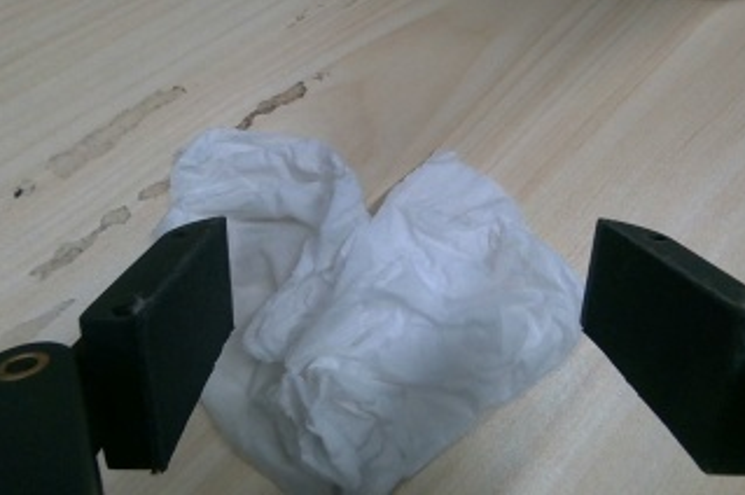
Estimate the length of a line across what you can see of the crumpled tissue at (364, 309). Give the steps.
Real size ≈ 10.5 cm
Endpoints: (229, 129), (458, 435)
Size in the image = sqrt((458 - 229)^2 + (435 - 129)^2) = 382 px
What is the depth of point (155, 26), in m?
0.165
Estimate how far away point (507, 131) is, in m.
0.164
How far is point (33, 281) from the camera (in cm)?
13.0
